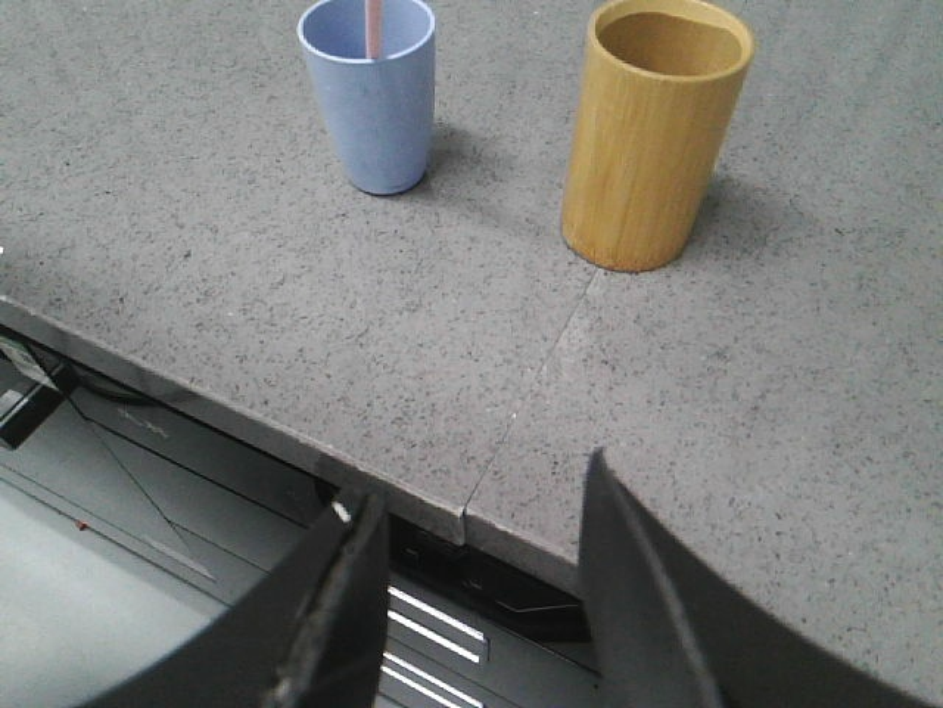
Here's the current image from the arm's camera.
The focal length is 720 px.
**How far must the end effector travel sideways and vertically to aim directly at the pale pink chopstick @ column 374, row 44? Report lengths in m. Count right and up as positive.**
-0.056, +0.080

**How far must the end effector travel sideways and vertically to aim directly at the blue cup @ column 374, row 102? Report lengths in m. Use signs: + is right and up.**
-0.058, +0.050

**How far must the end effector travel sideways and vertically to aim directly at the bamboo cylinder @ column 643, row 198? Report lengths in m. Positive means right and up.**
+0.090, +0.003

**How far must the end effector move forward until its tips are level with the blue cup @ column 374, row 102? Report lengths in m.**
0.337

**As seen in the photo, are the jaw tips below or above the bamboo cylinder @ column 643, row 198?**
below

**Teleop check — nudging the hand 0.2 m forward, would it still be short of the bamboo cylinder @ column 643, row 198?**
yes

